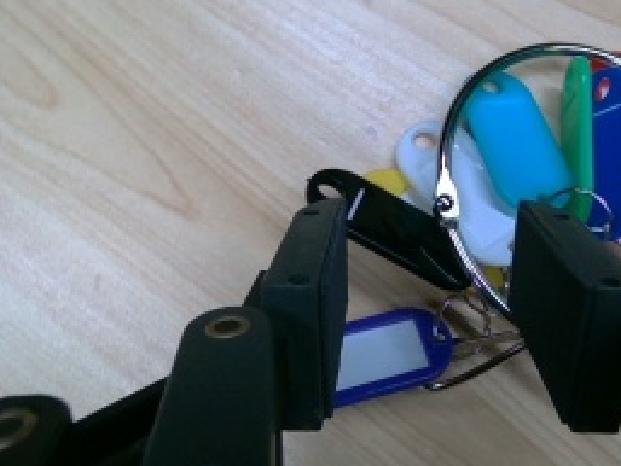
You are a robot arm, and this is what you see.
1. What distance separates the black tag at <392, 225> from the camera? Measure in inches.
5.1 in.
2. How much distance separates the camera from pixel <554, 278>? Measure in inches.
3.1 in.
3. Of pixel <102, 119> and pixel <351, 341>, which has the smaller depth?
Pixel <351, 341>.
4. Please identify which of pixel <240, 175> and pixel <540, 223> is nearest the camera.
Pixel <540, 223>.
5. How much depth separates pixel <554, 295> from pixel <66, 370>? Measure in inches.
2.5 in.
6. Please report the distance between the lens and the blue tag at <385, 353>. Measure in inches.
5.1 in.
